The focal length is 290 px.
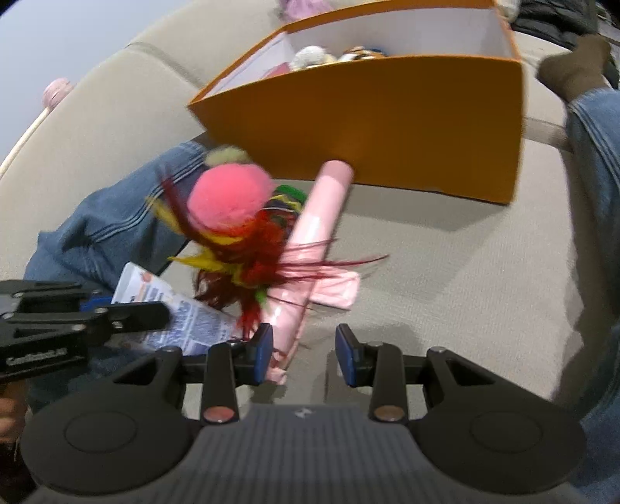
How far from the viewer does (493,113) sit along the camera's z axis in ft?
0.412

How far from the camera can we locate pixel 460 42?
23.3cm

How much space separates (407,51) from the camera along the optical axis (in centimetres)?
28.2

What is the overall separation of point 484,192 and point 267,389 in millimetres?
217

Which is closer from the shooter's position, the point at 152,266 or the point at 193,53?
the point at 152,266

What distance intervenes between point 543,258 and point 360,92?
0.172m

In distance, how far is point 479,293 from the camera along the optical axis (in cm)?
16.5

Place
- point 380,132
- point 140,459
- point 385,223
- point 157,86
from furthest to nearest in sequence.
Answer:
point 157,86, point 385,223, point 380,132, point 140,459

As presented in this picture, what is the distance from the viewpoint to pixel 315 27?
0.988 ft

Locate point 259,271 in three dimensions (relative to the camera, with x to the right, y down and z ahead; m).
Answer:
(-0.031, 0.007, 0.196)

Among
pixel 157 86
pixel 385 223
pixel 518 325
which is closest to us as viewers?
pixel 518 325

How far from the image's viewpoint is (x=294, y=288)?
198 millimetres

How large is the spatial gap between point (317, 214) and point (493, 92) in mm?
151

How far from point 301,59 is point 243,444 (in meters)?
0.390

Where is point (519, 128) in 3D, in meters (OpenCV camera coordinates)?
(0.126, -0.079, 0.123)

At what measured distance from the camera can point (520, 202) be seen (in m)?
0.182

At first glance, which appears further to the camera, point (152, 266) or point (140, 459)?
point (152, 266)

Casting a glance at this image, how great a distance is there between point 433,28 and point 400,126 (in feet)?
0.702

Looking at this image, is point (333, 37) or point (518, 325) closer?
point (518, 325)

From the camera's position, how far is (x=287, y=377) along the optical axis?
19.2cm

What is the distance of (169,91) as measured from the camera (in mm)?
382

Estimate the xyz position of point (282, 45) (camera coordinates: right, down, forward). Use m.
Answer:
(-0.033, -0.307, 0.328)

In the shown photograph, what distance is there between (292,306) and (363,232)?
0.084 metres
